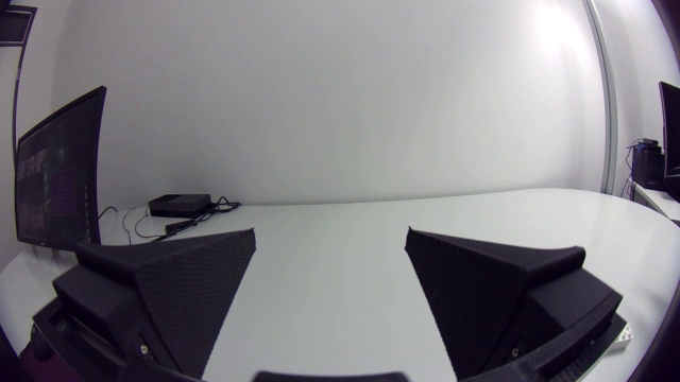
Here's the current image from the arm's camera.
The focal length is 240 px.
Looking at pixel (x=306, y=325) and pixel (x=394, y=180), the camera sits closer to pixel (x=306, y=325).
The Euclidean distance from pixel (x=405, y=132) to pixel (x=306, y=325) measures 25 in.
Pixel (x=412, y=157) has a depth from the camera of 30 in.
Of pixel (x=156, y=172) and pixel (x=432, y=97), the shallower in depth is pixel (x=432, y=97).
